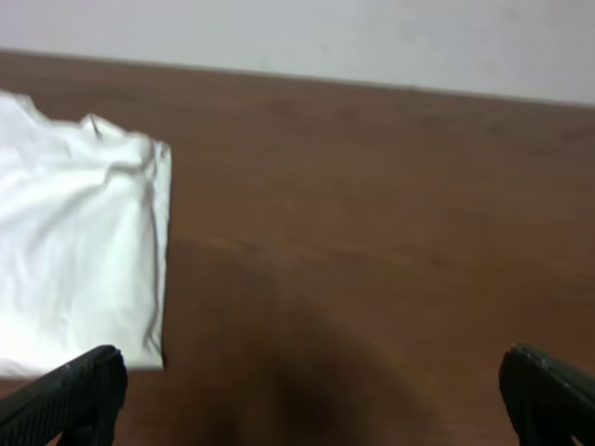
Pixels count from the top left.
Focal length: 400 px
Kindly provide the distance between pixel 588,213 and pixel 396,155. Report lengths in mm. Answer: distance from pixel 588,213 to pixel 396,155 is roughly 213 millimetres
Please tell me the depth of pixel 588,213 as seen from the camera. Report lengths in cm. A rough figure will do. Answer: In this image, the depth of pixel 588,213 is roughly 41 centimetres.
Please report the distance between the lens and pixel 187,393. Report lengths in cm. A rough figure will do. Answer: Pixel 187,393 appears at a camera distance of 25 centimetres.
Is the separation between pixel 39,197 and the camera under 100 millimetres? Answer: no
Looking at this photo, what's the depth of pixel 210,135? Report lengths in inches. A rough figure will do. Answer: The depth of pixel 210,135 is 18 inches.
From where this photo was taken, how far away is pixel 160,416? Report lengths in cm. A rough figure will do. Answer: The estimated depth of pixel 160,416 from the camera is 24 centimetres.
